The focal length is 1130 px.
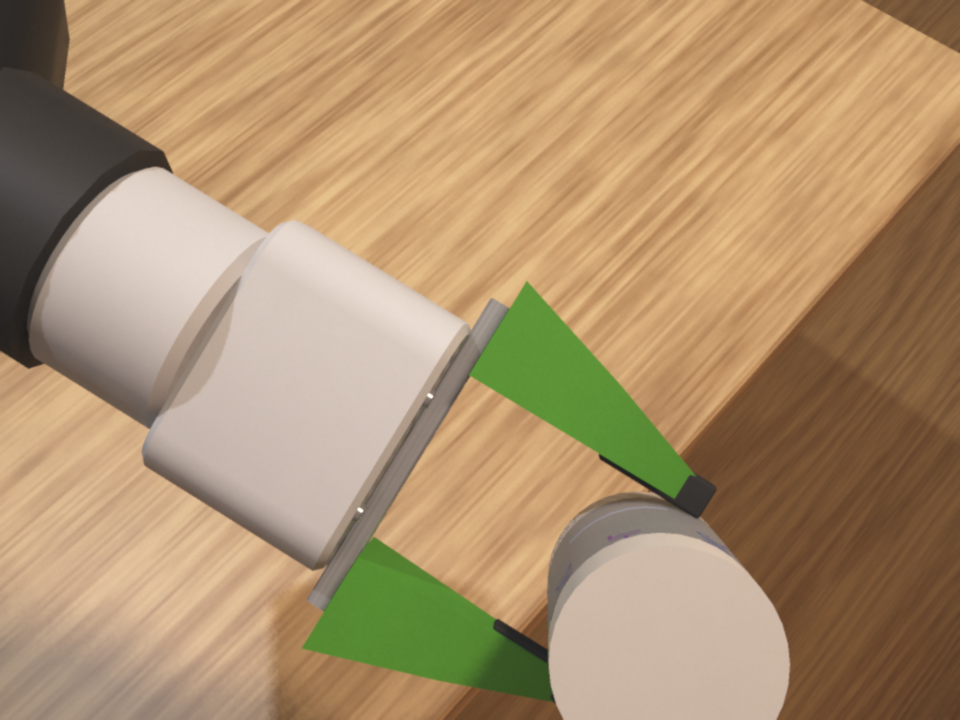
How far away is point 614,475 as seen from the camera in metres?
0.58

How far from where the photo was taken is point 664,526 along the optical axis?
265 millimetres

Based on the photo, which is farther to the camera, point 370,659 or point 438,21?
point 438,21

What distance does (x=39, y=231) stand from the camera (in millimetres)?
272

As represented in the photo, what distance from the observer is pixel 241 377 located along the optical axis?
28.3cm

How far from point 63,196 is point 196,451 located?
0.07 meters

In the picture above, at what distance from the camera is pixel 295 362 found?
11.09 inches

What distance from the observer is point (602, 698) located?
0.24m

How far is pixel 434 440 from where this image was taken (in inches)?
23.50

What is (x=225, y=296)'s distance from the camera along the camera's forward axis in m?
0.28

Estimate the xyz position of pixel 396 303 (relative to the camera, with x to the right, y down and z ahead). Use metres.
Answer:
(-0.021, -0.014, 0.283)

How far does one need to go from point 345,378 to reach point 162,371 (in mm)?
44

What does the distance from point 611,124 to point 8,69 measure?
1.525 feet

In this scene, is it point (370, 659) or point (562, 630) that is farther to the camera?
point (370, 659)

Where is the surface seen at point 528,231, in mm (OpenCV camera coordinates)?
(28, -75, 664)

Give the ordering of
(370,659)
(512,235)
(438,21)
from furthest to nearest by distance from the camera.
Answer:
(438,21)
(512,235)
(370,659)

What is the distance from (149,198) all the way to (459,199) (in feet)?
1.32
